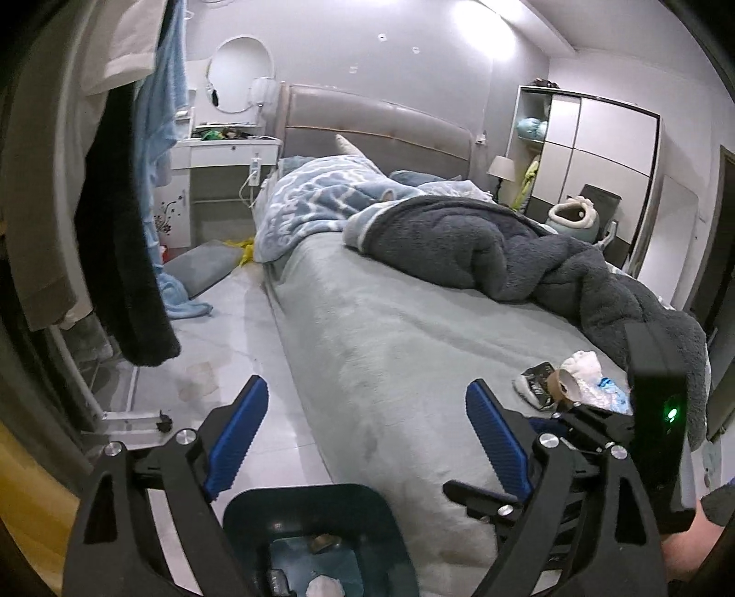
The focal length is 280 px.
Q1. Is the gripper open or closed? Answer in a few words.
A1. It is open.

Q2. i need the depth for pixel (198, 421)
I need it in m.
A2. approx. 0.62 m

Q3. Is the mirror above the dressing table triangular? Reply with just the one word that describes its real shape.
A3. Round

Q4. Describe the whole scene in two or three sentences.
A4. This is a bedroom with a large bed covered by a pale sheet, with rumpled bedding piled on it. A white dressing table stands near the headboard, a wardrobe is on the right, and clothes hang on the left. A dark bin with some rubbish in it sits on the floor near the camera.

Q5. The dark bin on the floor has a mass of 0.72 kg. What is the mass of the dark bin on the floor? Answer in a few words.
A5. 0.72 kg

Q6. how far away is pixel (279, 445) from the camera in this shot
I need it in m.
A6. approx. 0.62 m

